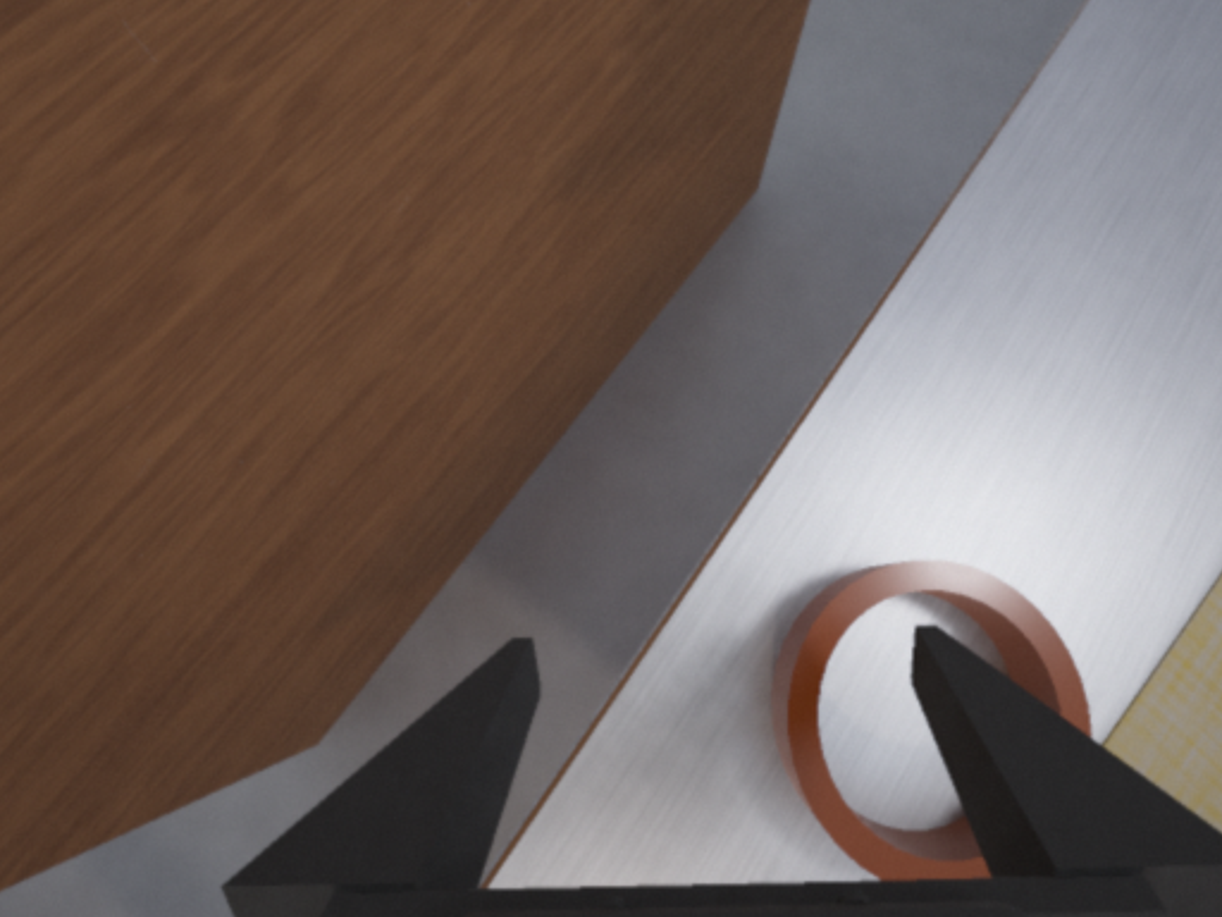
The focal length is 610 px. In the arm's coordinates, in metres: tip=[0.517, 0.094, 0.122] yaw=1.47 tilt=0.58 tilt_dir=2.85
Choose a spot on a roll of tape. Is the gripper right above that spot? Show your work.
Roll of tape: at (800, 693)
Going straight down, the gripper lands at: (704, 642)
Offset right in the picture: about 0.026 m
Offset up in the picture: about -0.013 m
Picture right, in the arm's axes = (cos(yaw), sin(yaw)) = (cos(1.47), sin(1.47)) = (0.101, 0.995)
Picture up, in the arm's axes = (-sin(yaw), cos(yaw)) = (-0.995, 0.101)
Move = offset right * picture right + offset up * picture up = 0.026 * (0.101, 0.995) + (-0.013) * (-0.995, 0.101) = (0.016, 0.025) m
New position = tip + move = (0.517, 0.094) + (0.016, 0.025) = (0.533, 0.119) m
Length of the move = sqrt(0.016^2 + 0.025^2) = 0.030 m
Lined up (within 0.02 m)? 0.030 >= 0.02, so no
